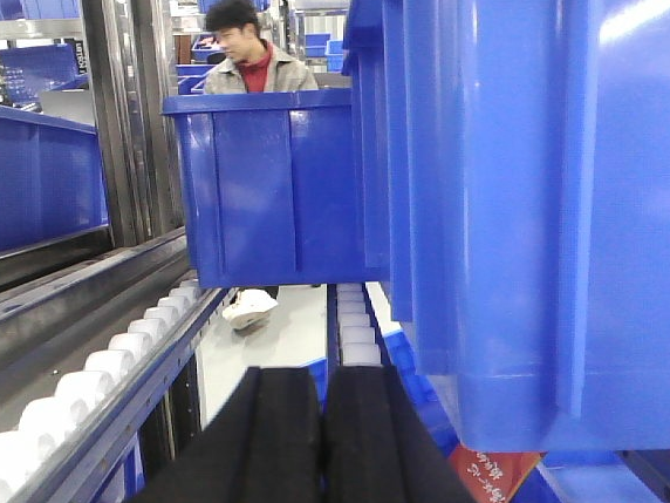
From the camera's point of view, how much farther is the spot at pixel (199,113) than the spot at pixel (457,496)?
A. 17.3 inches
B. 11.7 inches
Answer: A
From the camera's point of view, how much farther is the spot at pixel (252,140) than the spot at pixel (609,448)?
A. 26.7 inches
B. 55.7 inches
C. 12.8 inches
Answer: C
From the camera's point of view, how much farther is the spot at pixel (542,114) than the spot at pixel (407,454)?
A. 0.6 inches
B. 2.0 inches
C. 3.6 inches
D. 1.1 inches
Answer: C
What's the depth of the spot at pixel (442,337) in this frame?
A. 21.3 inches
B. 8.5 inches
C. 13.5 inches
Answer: B
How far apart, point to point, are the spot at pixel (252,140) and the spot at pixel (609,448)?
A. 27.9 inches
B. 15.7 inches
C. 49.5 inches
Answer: B
